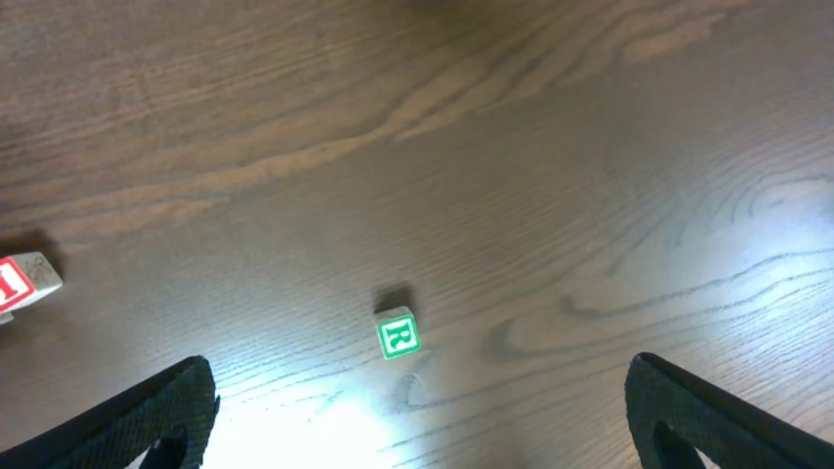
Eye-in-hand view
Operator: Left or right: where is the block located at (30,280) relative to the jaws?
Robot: left
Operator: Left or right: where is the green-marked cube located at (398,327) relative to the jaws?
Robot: left
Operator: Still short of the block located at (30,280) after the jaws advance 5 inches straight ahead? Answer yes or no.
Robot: yes
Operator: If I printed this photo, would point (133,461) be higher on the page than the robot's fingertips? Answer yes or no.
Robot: no
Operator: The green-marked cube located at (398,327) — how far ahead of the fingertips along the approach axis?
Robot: approx. 198 millimetres
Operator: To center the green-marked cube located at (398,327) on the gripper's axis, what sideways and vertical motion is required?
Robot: left: 13 millimetres; down: 134 millimetres
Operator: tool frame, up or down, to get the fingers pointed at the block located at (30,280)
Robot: down
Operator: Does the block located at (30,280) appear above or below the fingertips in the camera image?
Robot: above
